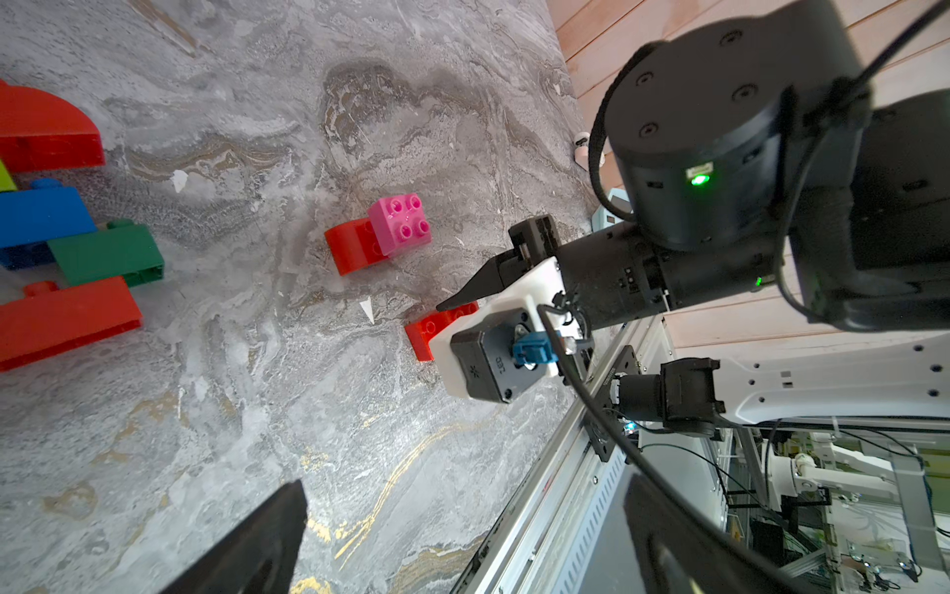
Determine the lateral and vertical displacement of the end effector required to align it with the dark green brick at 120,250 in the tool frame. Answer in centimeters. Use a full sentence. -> Move the gripper 15.3 centimeters to the left and 4.1 centimeters up.
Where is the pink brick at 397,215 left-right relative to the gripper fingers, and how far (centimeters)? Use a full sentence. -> Lining my fingers up with the pink brick at 397,215 takes a sideways move of 4.5 centimeters to the left.
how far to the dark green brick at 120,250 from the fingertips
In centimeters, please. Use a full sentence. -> The separation between the fingertips and the dark green brick at 120,250 measures 17.8 centimeters.
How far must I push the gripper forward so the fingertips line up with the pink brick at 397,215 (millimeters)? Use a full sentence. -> The approach depth from the fingertips to the pink brick at 397,215 is about 158 millimeters.
